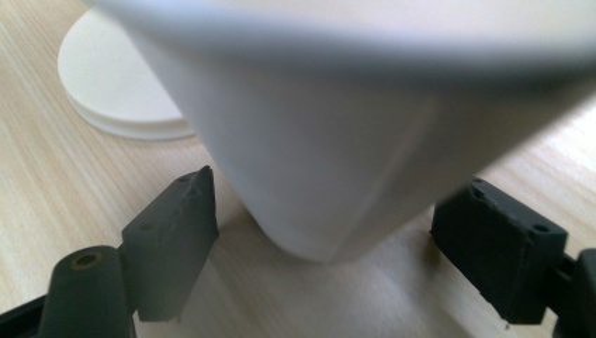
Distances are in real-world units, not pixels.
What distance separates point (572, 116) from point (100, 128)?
0.647ft

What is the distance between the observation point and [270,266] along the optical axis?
10.0 centimetres

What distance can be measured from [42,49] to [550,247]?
0.216m

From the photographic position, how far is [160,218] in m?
0.064

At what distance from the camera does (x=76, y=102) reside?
125 mm

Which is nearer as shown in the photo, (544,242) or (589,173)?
(544,242)

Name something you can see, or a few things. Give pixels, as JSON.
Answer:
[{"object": "white cup", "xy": [338, 141]}]

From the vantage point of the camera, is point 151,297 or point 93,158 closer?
point 151,297

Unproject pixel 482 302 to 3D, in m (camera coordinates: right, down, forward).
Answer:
(0.058, 0.042, 0.095)

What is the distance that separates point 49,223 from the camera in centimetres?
10.7

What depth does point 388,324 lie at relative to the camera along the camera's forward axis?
92 millimetres

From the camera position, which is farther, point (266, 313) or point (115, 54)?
point (115, 54)

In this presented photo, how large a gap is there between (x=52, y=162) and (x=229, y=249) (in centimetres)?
8.2

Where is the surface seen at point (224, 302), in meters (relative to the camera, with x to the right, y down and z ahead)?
(-0.023, 0.041, 0.095)

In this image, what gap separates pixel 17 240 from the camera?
10.4cm

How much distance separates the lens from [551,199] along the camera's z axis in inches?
4.42

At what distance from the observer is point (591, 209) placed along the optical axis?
0.362 ft

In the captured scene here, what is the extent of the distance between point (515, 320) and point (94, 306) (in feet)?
0.265
